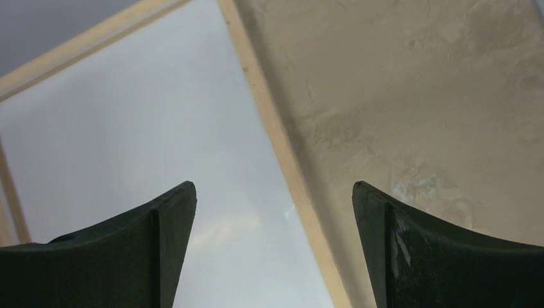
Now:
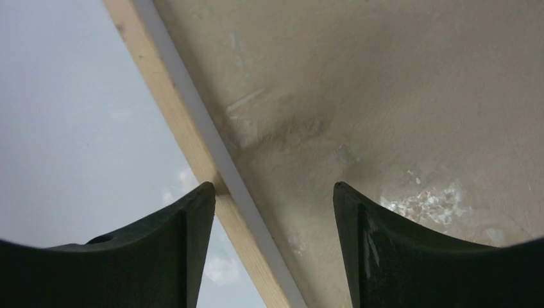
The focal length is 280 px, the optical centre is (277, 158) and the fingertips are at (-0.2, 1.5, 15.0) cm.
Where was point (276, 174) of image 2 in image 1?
[324, 163]
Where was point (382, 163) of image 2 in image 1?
[391, 157]
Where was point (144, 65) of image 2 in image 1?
[255, 89]
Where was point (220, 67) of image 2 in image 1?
[295, 96]
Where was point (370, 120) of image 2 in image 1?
[384, 131]
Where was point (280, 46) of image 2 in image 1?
[332, 87]
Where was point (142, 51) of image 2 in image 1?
[255, 81]
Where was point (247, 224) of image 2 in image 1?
[306, 192]
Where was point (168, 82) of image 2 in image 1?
[269, 99]
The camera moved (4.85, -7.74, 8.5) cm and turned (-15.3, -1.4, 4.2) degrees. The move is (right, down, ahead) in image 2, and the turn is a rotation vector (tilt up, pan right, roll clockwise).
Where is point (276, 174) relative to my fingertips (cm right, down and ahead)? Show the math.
Same point in image 1: (324, 163)
Lens distortion: small
Without the rotation = (324, 163) rotated by (15.3, 1.4, -4.2) degrees = (330, 83)
Parallax in y = 83 − 174 = -91 px
Pixels from centre = 83 − 158 = -75 px
Depth = (focal length × move down − pixels from centre × move ahead) / parallax = (280 × (-7.74) − (-75) × 8.5) / (-91) = (-2167.2 − (-637.5)) / (-91) = -1529.7 / (-91) = 16.8 cm
Right of the camera = (x − centre x) × depth / focal length = (276 − 277) × 16.8 / 280 = -0.1 cm
Down from the camera = (y − centre y) × depth / focal length = (174 − 158) × 16.8 / 280 = 1.0 cm
Offset = (right, down, depth) − fingertips = (-0.1, 1.0, 16.8) − (-0.2, 1.5, 15.0) = (0.1, -0.5, 1.8) cm
Between the fingers? no
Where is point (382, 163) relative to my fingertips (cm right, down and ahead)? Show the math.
Same point in image 1: (391, 157)
Lens distortion: small
Without the rotation = (391, 157) rotated by (15.3, 1.4, -4.2) degrees = (401, 71)
Parallax in y = 71 − 163 = -92 px
Pixels from centre = 71 − 158 = -87 px
Depth = (focal length × move down − pixels from centre × move ahead) / parallax = (280 × (-7.74) − (-87) × 8.5) / (-92) = (-2167.2 − (-739.5)) / (-92) = -1427.7 / (-92) = 15.5 cm
Right of the camera = (x − centre x) × depth / focal length = (382 − 277) × 15.5 / 280 = 5.8 cm
Down from the camera = (y − centre y) × depth / focal length = (163 − 158) × 15.5 / 280 = 0.3 cm
Offset = (right, down, depth) − fingertips = (5.8, 0.3, 15.5) − (-0.2, 1.5, 15.0) = (6.0, -1.2, 0.5) cm
Between the fingers? no
